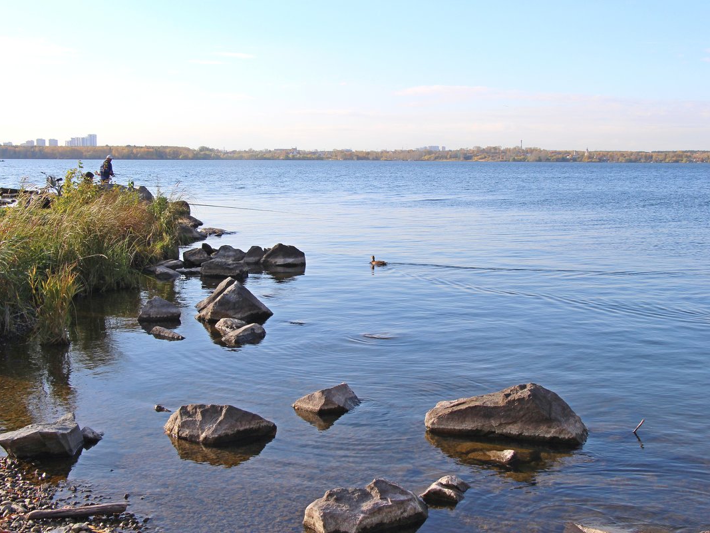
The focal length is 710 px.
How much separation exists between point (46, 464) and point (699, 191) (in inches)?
3129

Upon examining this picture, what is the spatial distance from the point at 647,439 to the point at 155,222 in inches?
721

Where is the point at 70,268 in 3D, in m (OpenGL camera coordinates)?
(-5.78, -0.03, -14.32)

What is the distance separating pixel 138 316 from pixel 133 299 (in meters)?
1.99

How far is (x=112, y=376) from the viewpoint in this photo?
1137 cm

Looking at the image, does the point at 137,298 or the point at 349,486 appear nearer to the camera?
the point at 349,486

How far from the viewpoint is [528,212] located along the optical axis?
46.1 m

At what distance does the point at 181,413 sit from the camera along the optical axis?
8895mm

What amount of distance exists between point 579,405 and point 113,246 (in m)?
13.0

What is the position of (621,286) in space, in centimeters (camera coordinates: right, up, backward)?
(741, -55, -1984)

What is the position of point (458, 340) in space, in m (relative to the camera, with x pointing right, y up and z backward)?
(2.01, -1.43, -13.86)

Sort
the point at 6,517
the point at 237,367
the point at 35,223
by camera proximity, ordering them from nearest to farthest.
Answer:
1. the point at 6,517
2. the point at 237,367
3. the point at 35,223

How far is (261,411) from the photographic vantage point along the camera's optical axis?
9.82 metres

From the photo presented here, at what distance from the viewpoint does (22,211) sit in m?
16.1

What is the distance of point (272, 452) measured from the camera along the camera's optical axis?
8.46 meters

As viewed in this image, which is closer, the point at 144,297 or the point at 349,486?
the point at 349,486

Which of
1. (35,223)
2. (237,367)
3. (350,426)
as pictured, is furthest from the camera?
(35,223)

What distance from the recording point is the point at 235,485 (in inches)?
300

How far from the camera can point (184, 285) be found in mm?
20297

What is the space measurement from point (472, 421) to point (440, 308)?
7.97 meters

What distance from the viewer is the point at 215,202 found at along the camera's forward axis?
54238mm

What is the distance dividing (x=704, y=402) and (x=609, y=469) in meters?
3.25

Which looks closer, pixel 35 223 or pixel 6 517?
pixel 6 517
